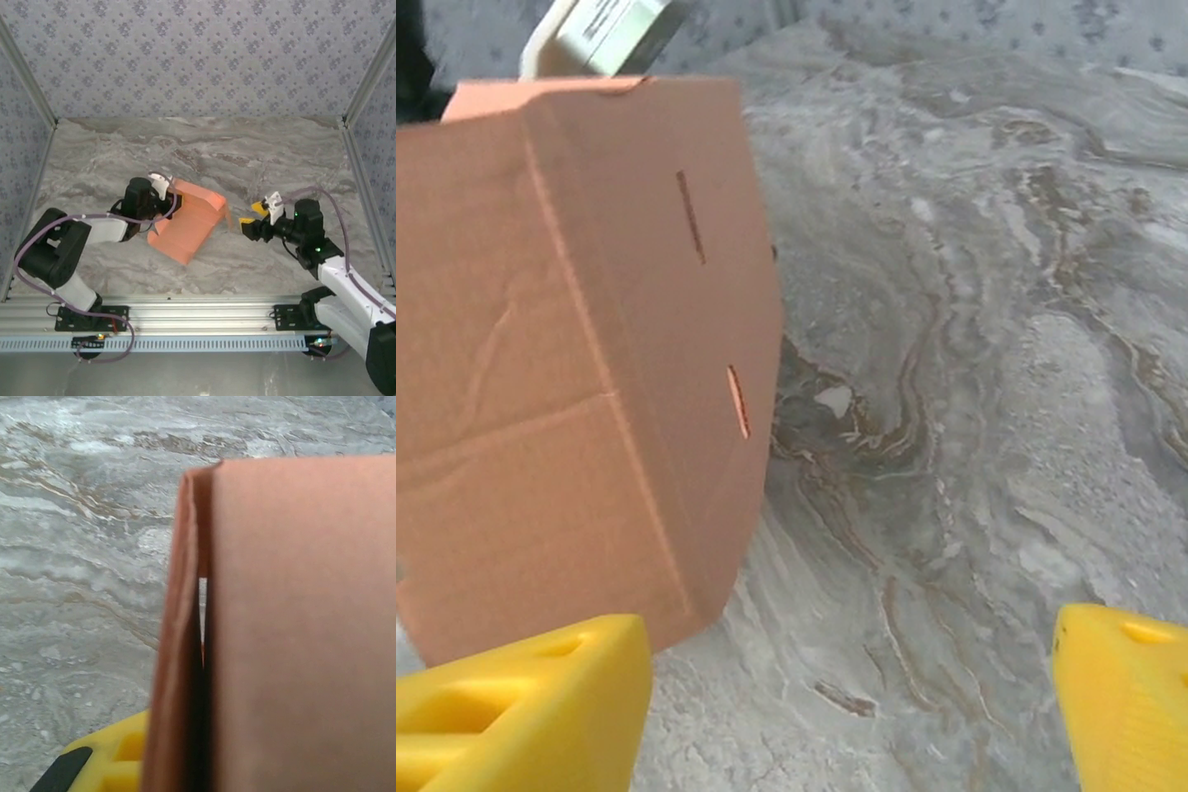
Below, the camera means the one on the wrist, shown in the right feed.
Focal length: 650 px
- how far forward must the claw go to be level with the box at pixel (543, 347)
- ~2.8 cm
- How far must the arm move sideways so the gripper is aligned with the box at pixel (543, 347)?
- 5.0 cm to the left
